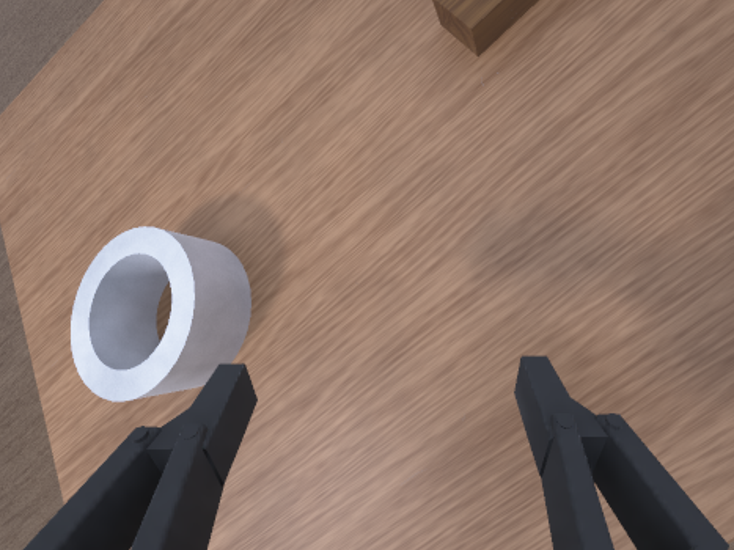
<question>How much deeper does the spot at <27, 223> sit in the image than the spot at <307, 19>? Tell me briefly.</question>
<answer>by 128mm</answer>
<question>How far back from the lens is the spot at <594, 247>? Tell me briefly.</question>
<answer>About 191mm from the camera.</answer>
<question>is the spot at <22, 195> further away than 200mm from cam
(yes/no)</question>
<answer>yes</answer>
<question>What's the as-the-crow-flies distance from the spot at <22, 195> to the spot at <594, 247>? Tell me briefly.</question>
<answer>Roughly 553mm in a straight line.</answer>
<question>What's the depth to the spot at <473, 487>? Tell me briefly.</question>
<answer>About 207mm.</answer>
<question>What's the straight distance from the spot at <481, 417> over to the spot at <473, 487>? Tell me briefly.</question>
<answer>Somewhere around 37mm.</answer>
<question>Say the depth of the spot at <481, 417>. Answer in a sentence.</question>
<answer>The spot at <481, 417> sits about 209mm away.</answer>
